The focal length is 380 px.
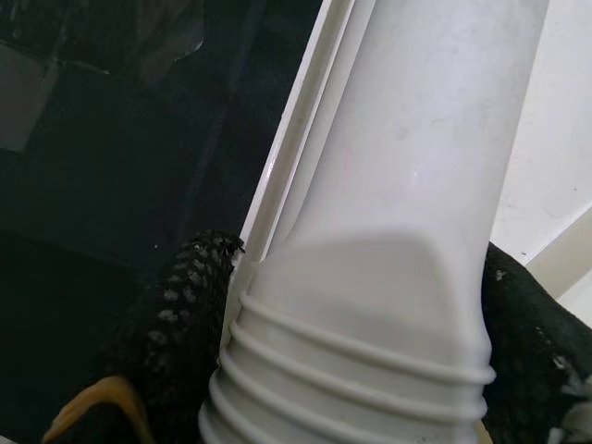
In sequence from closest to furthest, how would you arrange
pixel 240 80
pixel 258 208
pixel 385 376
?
1. pixel 385 376
2. pixel 258 208
3. pixel 240 80

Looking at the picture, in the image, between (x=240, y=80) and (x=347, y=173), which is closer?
(x=347, y=173)

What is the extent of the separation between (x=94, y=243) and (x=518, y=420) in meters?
0.13

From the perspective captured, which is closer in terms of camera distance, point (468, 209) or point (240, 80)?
point (468, 209)

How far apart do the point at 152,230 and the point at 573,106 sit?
0.15 metres

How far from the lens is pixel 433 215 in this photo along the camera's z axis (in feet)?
0.23

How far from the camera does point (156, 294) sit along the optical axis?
64 millimetres

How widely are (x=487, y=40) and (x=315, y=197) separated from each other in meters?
0.05

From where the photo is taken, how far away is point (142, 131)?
140mm

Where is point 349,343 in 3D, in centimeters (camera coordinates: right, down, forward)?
(0.9, 2.1, 6.0)

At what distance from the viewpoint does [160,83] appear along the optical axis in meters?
0.14

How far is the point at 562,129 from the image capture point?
4.87 inches

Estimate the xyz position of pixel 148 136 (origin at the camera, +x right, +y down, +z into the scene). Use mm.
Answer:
(-54, -29, 139)

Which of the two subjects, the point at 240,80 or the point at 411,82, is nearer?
the point at 411,82

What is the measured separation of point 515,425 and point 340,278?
37mm

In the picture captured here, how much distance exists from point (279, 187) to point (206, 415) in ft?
0.17

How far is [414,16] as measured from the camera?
0.08 meters

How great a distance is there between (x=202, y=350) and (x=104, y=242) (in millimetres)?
88

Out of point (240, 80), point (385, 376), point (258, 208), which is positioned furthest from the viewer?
point (240, 80)

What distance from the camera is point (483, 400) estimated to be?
0.06 meters

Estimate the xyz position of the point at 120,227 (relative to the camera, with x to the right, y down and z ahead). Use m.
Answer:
(-0.063, 0.004, 0.135)

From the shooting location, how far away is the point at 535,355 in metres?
0.06

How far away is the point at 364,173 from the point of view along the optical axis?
74 millimetres
